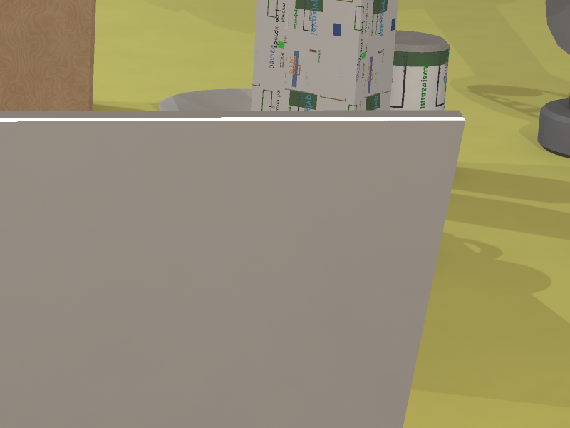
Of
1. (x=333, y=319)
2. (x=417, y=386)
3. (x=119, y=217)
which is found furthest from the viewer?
(x=417, y=386)

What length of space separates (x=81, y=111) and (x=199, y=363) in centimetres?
13.7

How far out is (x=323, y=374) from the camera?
33.84 inches

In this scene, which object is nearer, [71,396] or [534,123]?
[71,396]

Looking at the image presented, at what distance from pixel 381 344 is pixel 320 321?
0.112 feet

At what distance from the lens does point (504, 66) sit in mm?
2046

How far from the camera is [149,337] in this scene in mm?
824

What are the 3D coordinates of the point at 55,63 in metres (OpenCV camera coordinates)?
(-0.140, -0.092, 1.165)

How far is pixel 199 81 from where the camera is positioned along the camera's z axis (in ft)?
6.131

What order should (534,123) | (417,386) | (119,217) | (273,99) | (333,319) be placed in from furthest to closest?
(534,123), (273,99), (417,386), (333,319), (119,217)

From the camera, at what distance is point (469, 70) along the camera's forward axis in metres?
2.013

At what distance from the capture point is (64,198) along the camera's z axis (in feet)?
2.550

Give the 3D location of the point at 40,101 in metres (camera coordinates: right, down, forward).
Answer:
(-0.150, -0.069, 1.169)

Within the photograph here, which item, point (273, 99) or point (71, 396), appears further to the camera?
point (273, 99)

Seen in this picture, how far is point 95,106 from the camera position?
1731 mm

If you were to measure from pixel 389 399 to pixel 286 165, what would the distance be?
5.56 inches

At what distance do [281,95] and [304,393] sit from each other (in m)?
0.626

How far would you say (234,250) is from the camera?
81.2 cm

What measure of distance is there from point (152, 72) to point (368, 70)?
0.496 m

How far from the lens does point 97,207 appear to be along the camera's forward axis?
2.570 ft

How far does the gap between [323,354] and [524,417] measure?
22.4 centimetres

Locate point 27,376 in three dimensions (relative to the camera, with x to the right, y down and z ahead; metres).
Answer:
(-0.111, 0.070, 0.819)

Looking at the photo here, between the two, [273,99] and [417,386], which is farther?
[273,99]
